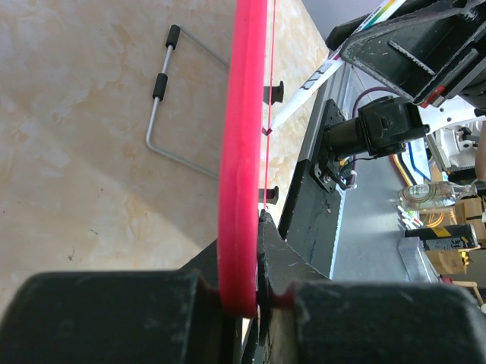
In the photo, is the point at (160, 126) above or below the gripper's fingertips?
In the photo, the point at (160, 126) is above the gripper's fingertips.

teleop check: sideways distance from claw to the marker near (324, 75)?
Looks like 5.4 cm to the right.

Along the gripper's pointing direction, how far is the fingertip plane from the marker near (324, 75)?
11.6 cm forward.

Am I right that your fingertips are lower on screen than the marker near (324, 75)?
Yes.

